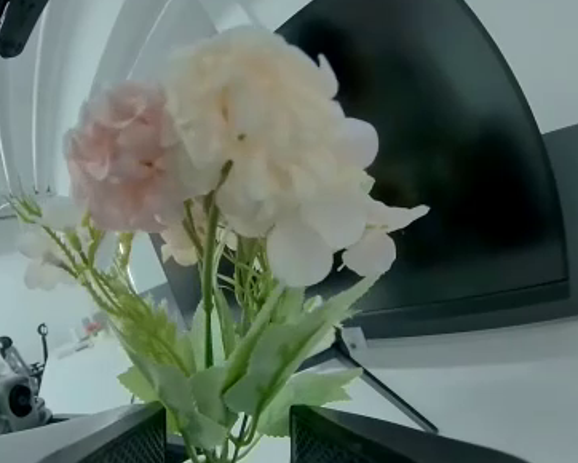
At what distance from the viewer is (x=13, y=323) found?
1608 mm

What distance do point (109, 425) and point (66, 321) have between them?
11.855ft

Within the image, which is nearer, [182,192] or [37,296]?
[182,192]

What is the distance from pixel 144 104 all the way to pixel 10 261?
407.1cm

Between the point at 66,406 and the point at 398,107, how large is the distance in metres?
0.937

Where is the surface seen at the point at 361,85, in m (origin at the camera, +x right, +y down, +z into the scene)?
(0.075, -0.143, 0.234)

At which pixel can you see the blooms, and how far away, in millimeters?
[238, 149], 75 millimeters

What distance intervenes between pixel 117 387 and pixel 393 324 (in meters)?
0.709

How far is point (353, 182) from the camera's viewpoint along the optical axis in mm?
86

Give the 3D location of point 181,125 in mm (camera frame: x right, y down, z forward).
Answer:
(-31, -34, 68)

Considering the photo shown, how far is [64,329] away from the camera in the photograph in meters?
2.048

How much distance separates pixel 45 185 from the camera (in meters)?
1.164

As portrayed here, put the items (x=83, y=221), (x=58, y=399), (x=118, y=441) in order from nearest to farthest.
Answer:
(x=118, y=441), (x=83, y=221), (x=58, y=399)

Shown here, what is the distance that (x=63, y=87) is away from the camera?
0.748 metres

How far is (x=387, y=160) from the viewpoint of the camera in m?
0.239

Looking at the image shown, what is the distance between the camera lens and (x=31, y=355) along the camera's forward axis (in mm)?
1600

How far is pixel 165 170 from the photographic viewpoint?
70 mm

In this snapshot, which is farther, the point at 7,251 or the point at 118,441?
the point at 7,251
